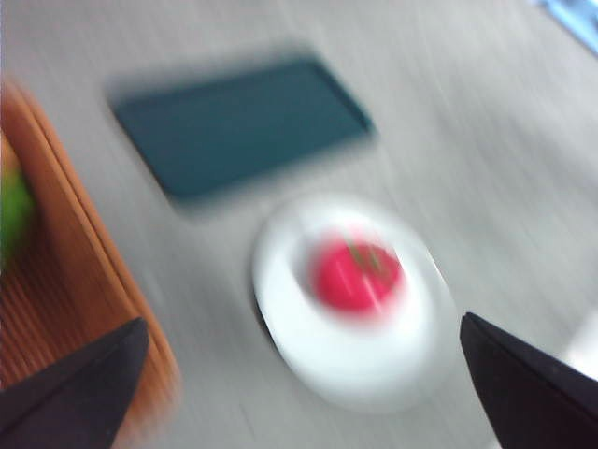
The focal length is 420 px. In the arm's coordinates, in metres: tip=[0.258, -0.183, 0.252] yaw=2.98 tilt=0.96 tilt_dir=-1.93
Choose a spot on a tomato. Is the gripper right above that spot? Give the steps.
Tomato: at (358, 275)
Where the gripper would land: (219, 433)
Offset right in the picture ≈ 0.096 m
Offset up in the picture ≈ 0.117 m
Picture right, in the arm's axes = (cos(yaw), sin(yaw)) = (cos(2.98), sin(2.98)) = (-0.987, 0.161)
Picture up, in the arm's axes = (-sin(yaw), cos(yaw)) = (-0.161, -0.987)
Move = offset right × picture right + offset up × picture up = 0.096 × (-0.987, 0.161) + 0.117 × (-0.161, -0.987) = (-0.114, -0.100) m
Target = tip + move = (0.258, -0.183) + (-0.114, -0.100) = (0.144, -0.283) m
Length of the move = √((-0.114)² + (-0.100)²) = 0.152 m
Lined up (within 0.02 m)? 0.152 ≥ 0.02, so no
